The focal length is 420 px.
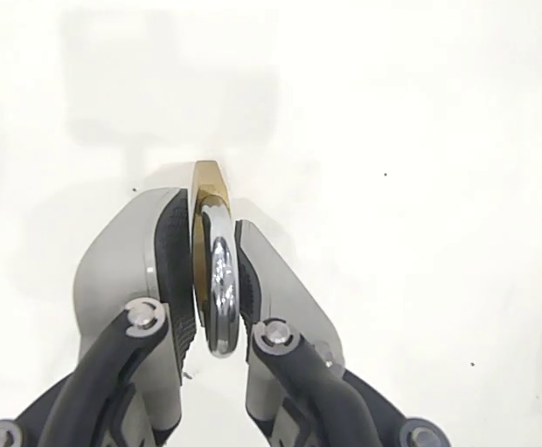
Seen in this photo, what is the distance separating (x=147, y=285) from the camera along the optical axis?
0.334 feet

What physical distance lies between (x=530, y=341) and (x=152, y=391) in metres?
0.178

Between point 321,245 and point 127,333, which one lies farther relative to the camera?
point 321,245

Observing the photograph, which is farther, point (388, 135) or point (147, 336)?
point (388, 135)

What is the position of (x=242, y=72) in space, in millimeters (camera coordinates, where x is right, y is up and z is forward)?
(-9, 48, 132)

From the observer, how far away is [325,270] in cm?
16.4

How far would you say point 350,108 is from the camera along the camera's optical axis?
5.61 inches

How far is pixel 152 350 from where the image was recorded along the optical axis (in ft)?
0.282

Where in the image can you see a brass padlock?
(206,189)

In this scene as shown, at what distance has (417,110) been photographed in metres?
0.147

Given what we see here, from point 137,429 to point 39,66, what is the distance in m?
0.108

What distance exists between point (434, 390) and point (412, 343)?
3.3 centimetres

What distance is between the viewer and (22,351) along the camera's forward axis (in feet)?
0.510

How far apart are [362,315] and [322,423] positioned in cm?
10.5

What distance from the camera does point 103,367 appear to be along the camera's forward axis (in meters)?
0.079

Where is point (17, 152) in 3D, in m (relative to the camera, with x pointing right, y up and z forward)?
(-0.083, 0.024, 0.128)

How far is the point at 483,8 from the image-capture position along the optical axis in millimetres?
138

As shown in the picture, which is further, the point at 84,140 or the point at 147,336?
the point at 84,140
